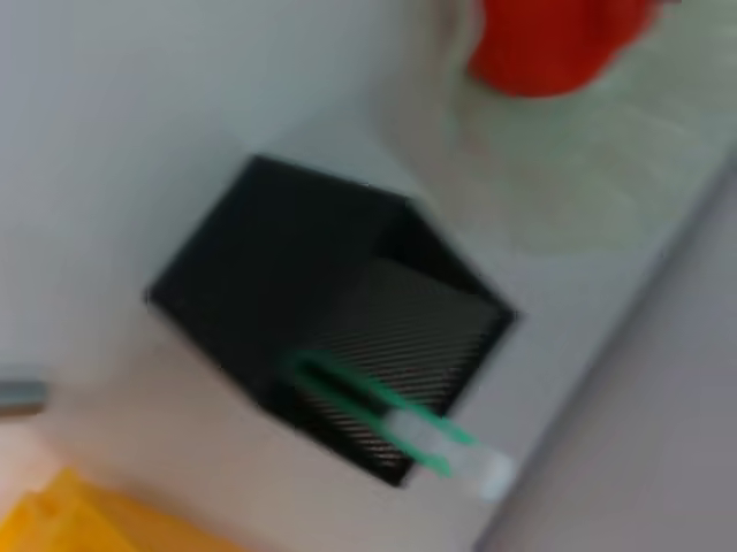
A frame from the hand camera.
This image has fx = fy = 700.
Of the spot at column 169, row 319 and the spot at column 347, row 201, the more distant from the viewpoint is the spot at column 169, row 319.
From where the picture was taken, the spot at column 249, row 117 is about 278 mm away.
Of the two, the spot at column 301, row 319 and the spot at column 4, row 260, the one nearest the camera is the spot at column 301, row 319.
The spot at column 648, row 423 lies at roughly 426 mm from the camera.
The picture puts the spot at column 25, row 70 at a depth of 231 mm.
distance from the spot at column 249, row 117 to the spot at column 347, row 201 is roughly 86 mm
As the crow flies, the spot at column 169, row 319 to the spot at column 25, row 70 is 95 mm.
